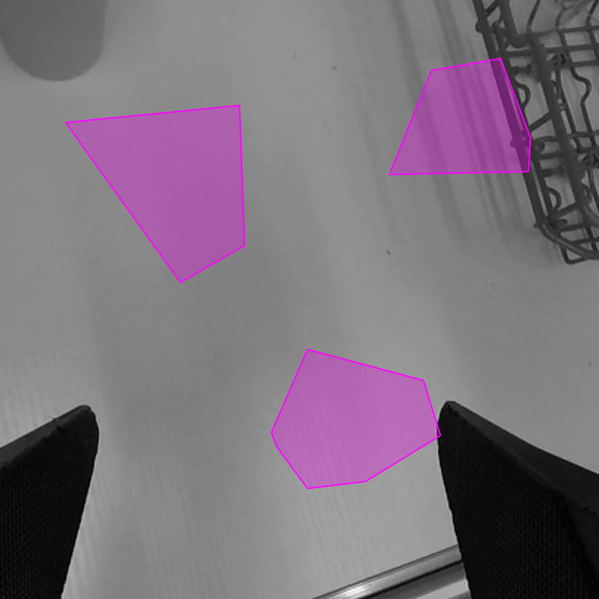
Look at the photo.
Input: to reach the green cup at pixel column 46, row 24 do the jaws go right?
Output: No
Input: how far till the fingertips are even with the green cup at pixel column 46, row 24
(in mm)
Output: 242
